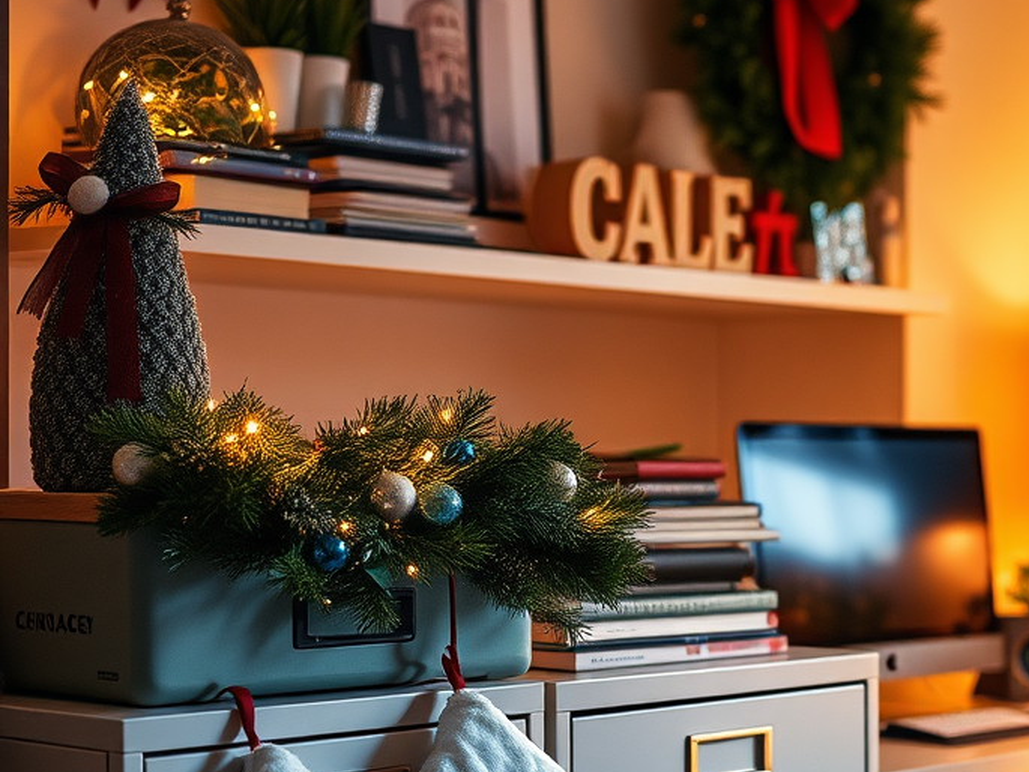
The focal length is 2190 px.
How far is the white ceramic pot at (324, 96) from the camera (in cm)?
272.7
